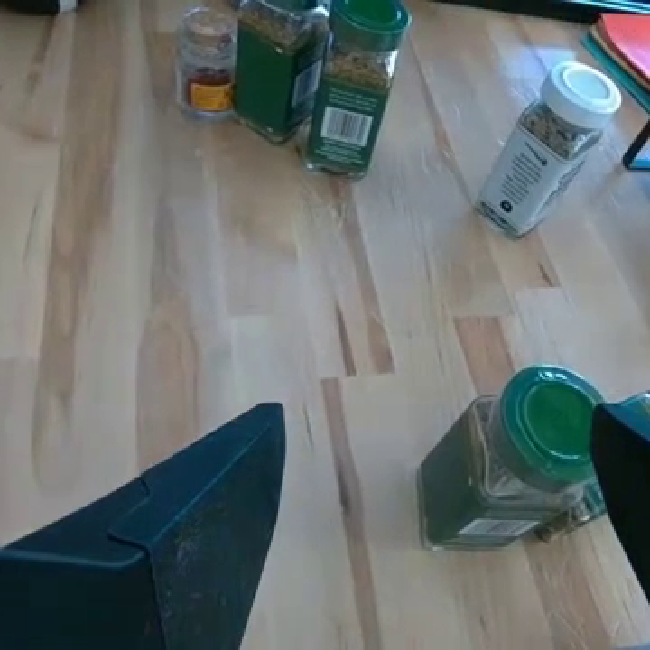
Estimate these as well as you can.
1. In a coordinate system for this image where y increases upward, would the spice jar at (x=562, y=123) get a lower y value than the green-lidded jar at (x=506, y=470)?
No.
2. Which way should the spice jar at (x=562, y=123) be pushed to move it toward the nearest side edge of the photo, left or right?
Right.
